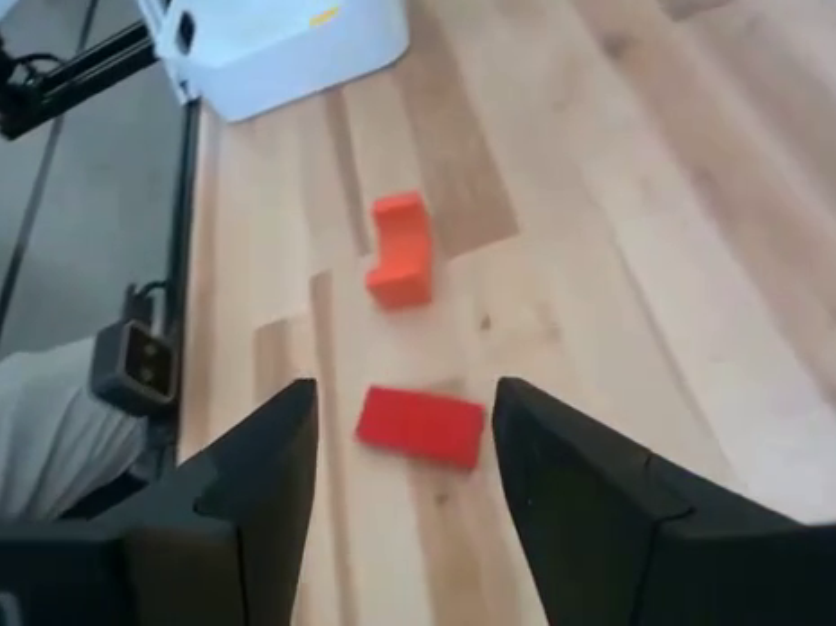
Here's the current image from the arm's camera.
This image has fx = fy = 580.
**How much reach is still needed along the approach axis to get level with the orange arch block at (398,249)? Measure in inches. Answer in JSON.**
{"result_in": 9.5}

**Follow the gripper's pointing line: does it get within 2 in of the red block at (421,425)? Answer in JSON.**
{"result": false}

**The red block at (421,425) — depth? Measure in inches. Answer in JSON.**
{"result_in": 11.1}

